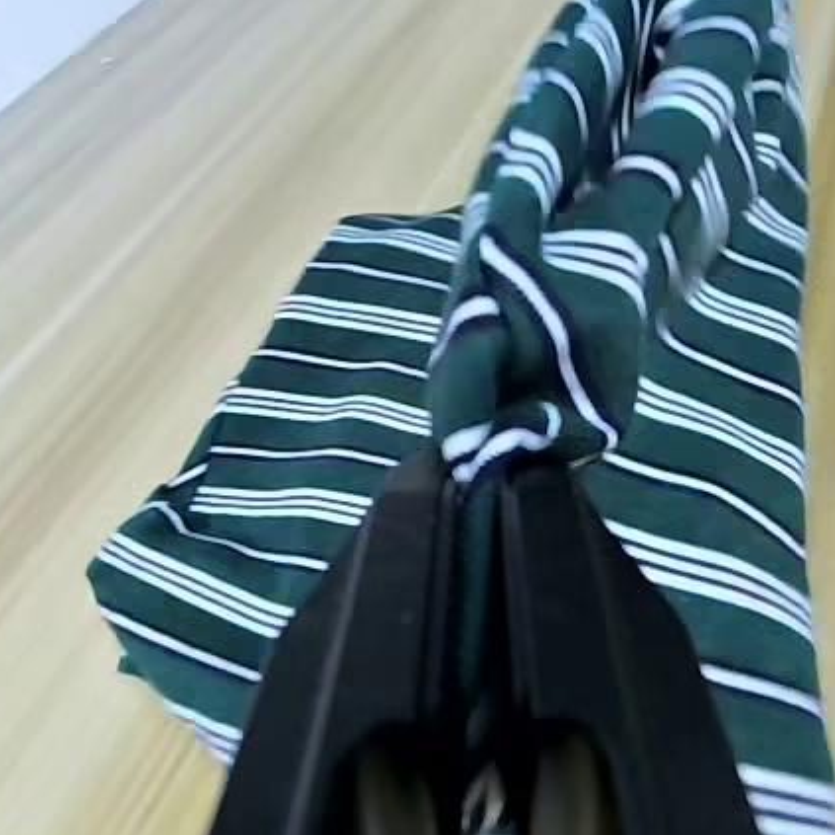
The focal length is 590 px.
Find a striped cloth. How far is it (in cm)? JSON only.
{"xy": [599, 314], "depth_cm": 9.2}
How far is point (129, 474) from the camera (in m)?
0.243
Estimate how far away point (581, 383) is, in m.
0.088
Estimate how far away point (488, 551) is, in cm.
7.0
